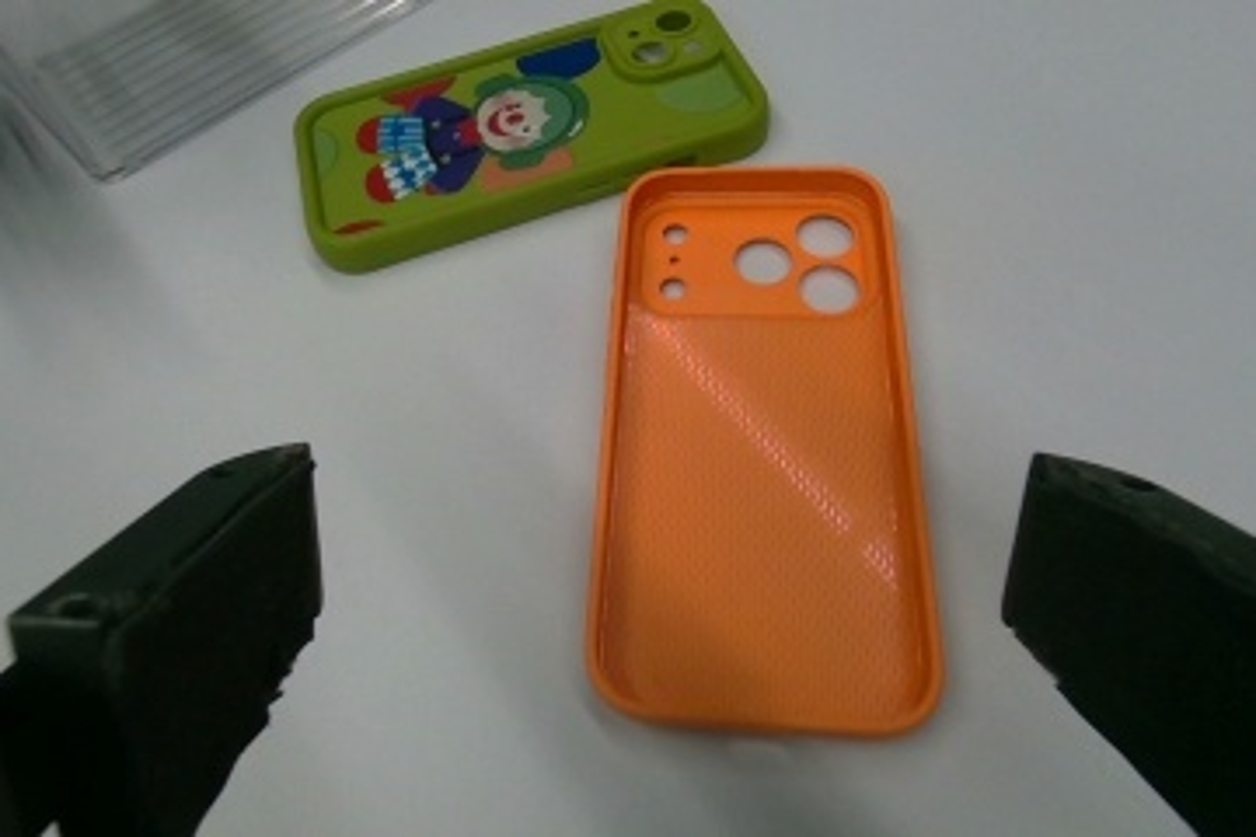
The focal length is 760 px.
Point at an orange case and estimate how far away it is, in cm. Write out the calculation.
Position in the image: (765, 455)
Edge pixels: (601, 453), (919, 453)
Span in the image = 919 - 601 = 318 px
Actual span ≈ 7.7 cm
Distance = focal length × actual span / span in the image = 760 × 7.7 / 318 = 18.4 cm
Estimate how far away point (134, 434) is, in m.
0.222
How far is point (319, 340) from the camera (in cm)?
22.9
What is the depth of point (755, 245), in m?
0.226
